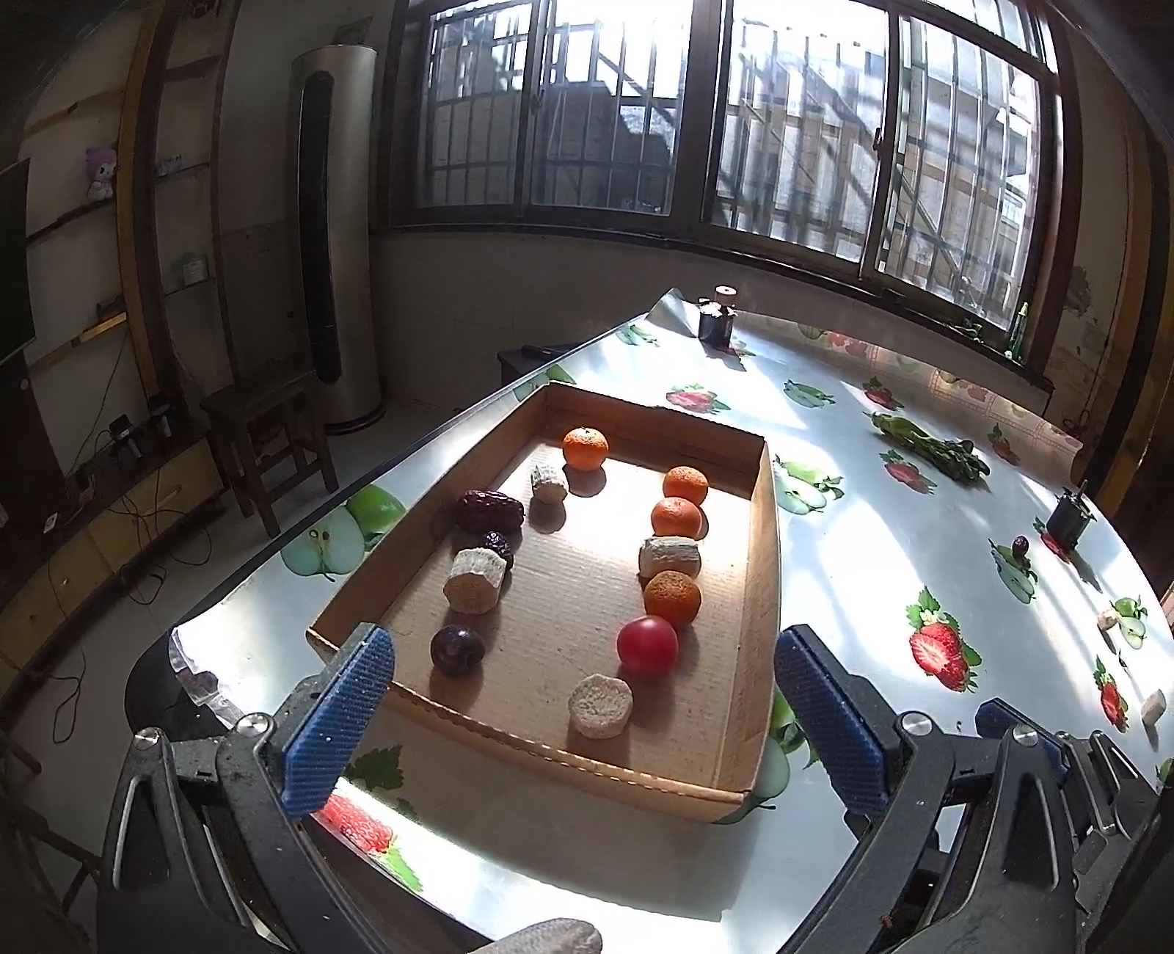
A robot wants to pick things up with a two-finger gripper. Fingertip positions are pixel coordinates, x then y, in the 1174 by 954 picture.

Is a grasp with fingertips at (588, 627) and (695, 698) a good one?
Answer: Yes

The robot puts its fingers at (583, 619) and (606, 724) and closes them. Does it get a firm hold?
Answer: No

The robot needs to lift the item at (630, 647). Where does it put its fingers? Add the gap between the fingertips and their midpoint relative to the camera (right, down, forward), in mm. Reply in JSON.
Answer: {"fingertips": [[595, 643], [692, 677]], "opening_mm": 52, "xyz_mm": [29, 84, 215]}

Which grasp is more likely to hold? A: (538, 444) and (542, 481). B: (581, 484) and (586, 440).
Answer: B

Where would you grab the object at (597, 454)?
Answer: [[544, 447], [618, 479]]

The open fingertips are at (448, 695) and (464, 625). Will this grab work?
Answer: Yes

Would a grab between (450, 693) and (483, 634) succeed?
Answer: Yes

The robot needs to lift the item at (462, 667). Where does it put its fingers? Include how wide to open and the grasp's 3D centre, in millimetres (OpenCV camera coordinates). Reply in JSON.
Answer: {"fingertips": [[413, 668], [506, 649]], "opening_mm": 49, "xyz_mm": [-62, 82, 207]}

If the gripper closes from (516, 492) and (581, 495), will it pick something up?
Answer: Yes

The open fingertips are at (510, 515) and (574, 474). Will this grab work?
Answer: No

